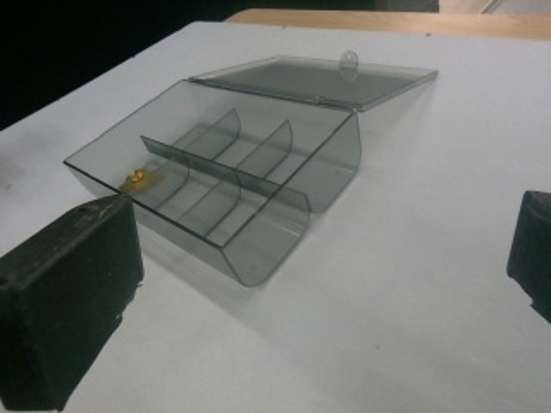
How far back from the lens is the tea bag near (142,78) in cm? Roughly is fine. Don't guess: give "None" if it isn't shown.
None

What's the straight distance from the surface at (396,172) over to the surface at (379,36) in cm? Roughly is fine.
Roughly 22 cm.

Work out how far the box near (217,172) is from the camera's viewpoint. Use cm. Roughly is fine. Don't guess: give "None" if it isn't shown.
Roughly 27 cm.

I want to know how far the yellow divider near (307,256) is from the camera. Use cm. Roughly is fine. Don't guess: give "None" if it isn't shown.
None

